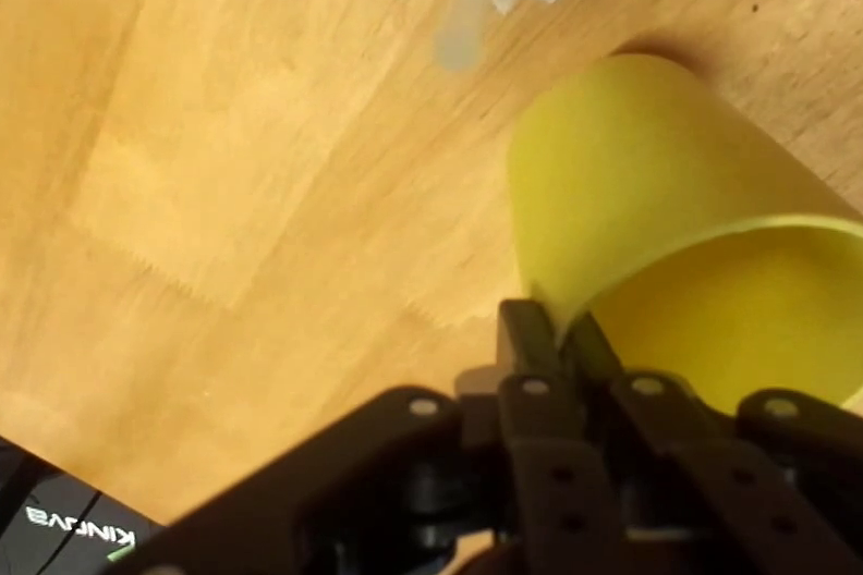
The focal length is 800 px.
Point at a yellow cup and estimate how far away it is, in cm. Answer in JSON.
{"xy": [690, 241], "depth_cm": 14.0}
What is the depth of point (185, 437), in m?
0.421
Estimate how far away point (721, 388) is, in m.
0.189
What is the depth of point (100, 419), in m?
0.434
